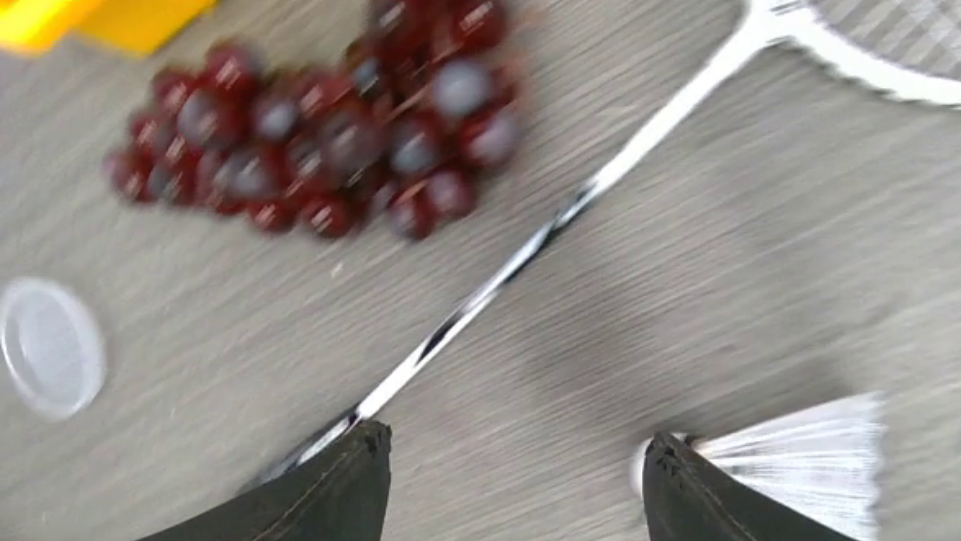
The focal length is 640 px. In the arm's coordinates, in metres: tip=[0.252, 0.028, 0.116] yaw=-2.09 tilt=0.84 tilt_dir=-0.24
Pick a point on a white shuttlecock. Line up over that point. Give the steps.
White shuttlecock: pixel (811, 458)
Spot straight below the gripper: (598, 394)
Gap right in the image ≈ 0.077 m
Gap up in the image ≈ -0.019 m
Image right, in the arm's axes = (cos(yaw), sin(yaw)) = (cos(-2.09), sin(-2.09)) = (-0.496, -0.868)
Image up, in the arm's axes = (-sin(yaw), cos(yaw)) = (0.868, -0.496)
Move = gap right × image right + gap up × image up = 0.077 × (-0.496, -0.868) + (-0.019) × (0.868, -0.496) = (-0.055, -0.057) m
New position = tip + move = (0.252, 0.028) + (-0.055, -0.057) = (0.197, -0.029) m
Length of the move = √((-0.055)² + (-0.057)²) = 0.079 m
Lined up before the move (within 0.02 m)? 0.079 ≥ 0.02, so no
